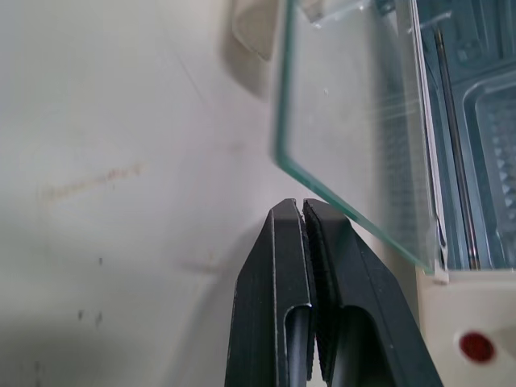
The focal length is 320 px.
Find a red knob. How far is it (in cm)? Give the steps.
Location: (476, 347)
Endpoints: (466, 356), (488, 338)
Size in pixels = sqrt((488 - 466)**2 + (356 - 338)**2) = 28 px
Physical size ~ 1.3 cm
Distance = focal length * physical size / size in pixels = 320 * 1.3 / 28 = 14.9 cm
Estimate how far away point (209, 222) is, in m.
0.094
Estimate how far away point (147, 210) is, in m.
0.081
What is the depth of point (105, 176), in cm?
7.4
